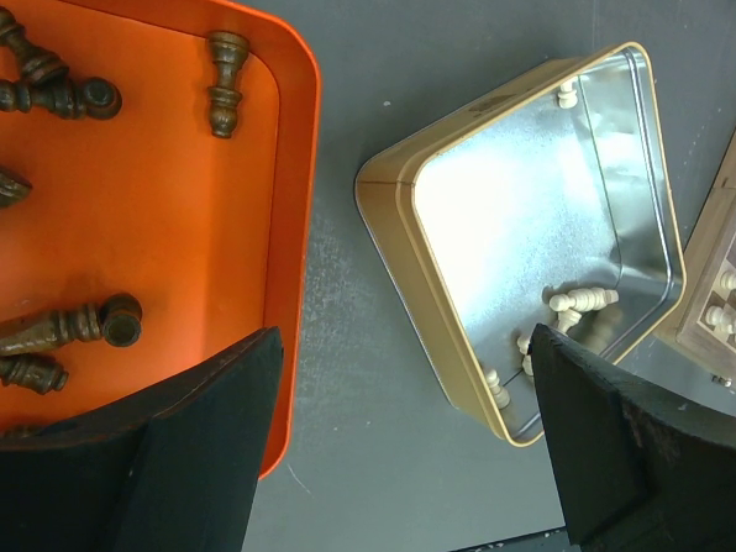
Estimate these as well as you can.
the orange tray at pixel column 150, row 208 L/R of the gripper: Left
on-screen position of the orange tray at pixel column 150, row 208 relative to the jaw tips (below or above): Above
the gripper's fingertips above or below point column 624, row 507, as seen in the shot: Above
